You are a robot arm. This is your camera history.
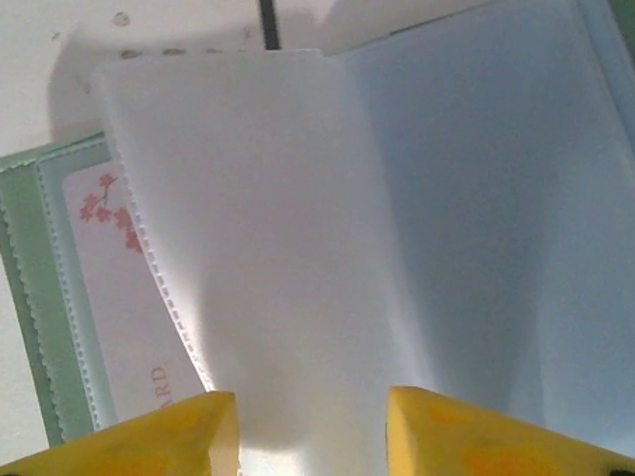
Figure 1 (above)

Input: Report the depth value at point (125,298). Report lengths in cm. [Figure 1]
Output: 13.0 cm
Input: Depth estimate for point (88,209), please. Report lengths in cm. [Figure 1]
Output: 13.1 cm
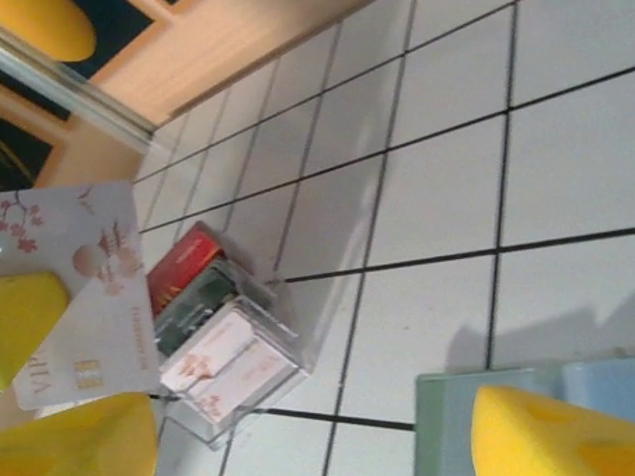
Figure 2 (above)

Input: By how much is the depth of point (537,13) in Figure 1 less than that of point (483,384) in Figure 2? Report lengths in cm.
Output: 16.0 cm
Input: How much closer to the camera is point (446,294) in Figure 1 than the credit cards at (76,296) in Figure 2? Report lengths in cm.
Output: 8.0 cm
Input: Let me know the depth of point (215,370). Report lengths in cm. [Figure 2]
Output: 39.2 cm
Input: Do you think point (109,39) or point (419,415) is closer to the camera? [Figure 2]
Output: Point (419,415)
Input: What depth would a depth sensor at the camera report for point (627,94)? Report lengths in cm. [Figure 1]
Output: 12.1 cm
